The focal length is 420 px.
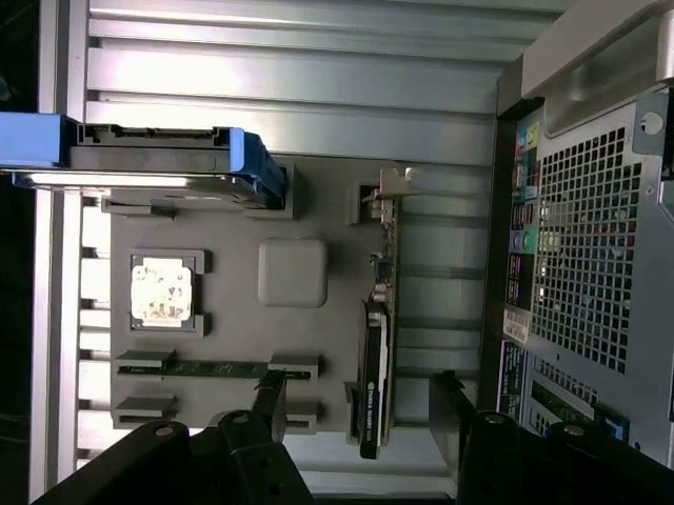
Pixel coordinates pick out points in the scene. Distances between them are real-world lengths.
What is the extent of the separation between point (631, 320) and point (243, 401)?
10.05 inches

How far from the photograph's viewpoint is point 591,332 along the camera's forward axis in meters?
0.203

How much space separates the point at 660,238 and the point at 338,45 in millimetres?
247

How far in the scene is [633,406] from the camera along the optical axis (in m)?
0.173

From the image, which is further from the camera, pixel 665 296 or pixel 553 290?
pixel 553 290

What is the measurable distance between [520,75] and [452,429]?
238mm

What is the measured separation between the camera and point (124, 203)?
27.2 centimetres

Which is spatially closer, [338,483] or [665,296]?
[665,296]

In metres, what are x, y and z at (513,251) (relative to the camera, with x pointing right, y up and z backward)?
(0.126, 0.004, -0.293)

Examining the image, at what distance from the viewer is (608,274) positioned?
19.2 cm

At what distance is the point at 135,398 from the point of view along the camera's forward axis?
315 millimetres

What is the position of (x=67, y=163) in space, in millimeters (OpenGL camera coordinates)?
(-106, 37, -162)

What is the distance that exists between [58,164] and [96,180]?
1.4cm

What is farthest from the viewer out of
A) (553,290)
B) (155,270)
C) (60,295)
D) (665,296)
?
(60,295)

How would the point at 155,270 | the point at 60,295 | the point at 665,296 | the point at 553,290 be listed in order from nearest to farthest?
the point at 665,296 → the point at 553,290 → the point at 155,270 → the point at 60,295

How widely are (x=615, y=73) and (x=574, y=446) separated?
0.638 feet

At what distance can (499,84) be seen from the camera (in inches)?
11.64

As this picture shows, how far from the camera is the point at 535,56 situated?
0.797 ft

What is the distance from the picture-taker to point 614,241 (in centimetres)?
19.3

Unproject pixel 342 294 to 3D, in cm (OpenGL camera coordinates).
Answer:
(0.5, -2.8, -31.7)

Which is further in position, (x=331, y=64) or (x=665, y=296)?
(x=331, y=64)

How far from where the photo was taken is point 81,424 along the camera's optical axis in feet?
1.070

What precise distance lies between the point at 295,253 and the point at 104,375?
0.243m
